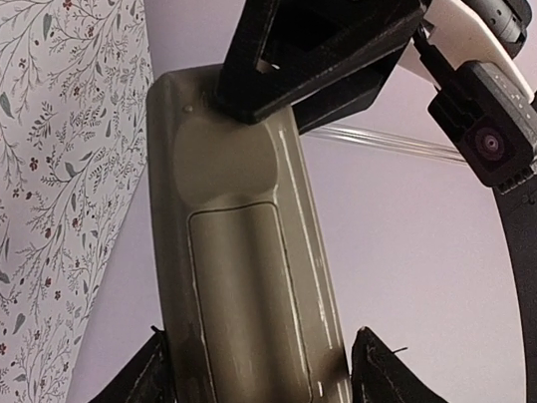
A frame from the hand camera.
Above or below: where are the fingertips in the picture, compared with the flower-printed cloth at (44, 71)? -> Below.
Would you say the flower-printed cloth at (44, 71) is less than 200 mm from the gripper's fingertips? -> No.
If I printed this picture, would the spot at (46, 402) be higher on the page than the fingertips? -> No.
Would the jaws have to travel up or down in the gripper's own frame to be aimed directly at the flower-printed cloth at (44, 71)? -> Up.
